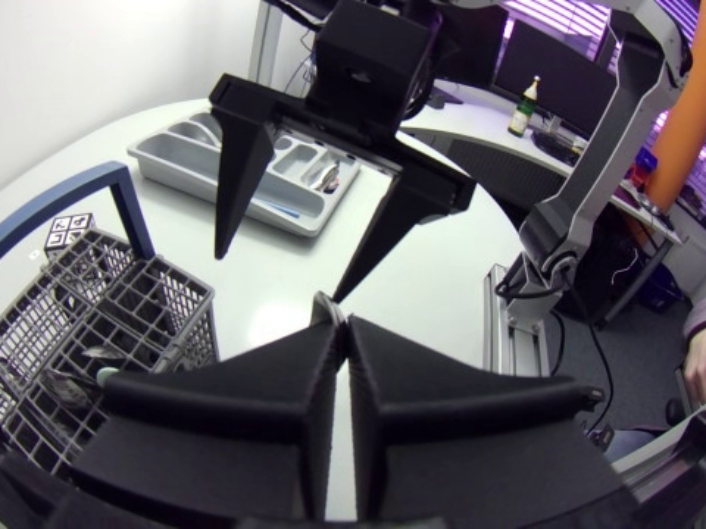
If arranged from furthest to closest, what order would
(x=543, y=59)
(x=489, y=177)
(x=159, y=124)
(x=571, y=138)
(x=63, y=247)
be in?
1. (x=489, y=177)
2. (x=571, y=138)
3. (x=543, y=59)
4. (x=159, y=124)
5. (x=63, y=247)

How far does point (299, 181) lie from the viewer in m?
0.500

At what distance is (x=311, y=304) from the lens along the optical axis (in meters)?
0.390

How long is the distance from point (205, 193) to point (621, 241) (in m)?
1.730

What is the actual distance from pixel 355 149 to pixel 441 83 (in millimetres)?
1873

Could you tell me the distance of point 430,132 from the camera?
998mm

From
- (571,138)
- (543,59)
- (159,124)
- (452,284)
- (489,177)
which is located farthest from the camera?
(489,177)

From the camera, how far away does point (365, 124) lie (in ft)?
0.515

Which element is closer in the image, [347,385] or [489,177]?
[347,385]

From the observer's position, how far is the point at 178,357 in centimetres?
19.4

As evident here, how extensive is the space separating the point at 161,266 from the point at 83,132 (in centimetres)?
65.3

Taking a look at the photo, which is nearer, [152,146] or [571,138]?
[152,146]

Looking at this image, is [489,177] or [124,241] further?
[489,177]

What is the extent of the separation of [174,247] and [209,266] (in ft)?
0.203

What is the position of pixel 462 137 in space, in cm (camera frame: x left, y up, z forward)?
(-38.2, 43.3, 104.8)

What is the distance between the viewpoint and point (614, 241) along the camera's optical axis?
4.136 ft

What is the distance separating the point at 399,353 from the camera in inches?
2.64

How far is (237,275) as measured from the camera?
0.393m

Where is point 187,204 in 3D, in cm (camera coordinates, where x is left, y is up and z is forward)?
(25.4, 8.8, 46.1)

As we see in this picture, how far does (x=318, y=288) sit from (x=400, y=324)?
0.362ft

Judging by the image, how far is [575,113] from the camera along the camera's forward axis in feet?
4.324

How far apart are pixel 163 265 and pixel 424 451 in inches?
9.70

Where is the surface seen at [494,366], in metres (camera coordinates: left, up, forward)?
(-0.163, -0.119, 0.348)
